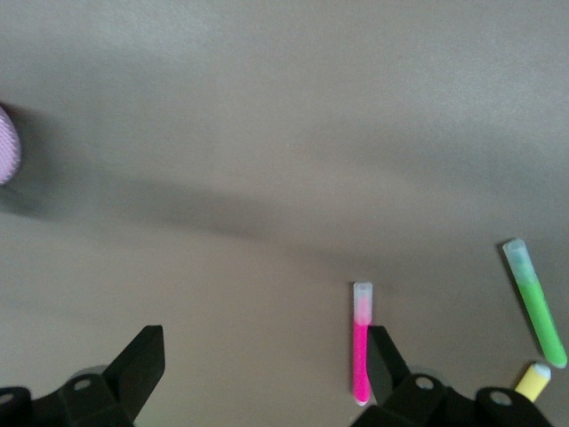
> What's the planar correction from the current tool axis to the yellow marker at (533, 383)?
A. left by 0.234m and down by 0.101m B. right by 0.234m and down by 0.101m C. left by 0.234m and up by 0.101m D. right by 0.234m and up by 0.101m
B
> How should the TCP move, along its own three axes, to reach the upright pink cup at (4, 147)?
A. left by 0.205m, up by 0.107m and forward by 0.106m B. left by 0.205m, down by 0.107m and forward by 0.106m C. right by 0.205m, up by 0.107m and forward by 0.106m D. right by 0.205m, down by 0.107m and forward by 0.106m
A
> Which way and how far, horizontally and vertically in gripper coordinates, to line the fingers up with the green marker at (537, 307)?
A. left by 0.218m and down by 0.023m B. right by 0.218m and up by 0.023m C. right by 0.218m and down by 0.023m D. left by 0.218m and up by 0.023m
C
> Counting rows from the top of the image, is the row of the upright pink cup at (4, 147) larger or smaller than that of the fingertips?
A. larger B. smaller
B
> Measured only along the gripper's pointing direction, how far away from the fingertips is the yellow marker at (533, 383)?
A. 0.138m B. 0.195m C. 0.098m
A
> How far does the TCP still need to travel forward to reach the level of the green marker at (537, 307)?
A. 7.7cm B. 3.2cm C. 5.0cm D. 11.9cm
D
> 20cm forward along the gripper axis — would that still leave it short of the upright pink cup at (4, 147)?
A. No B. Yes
A
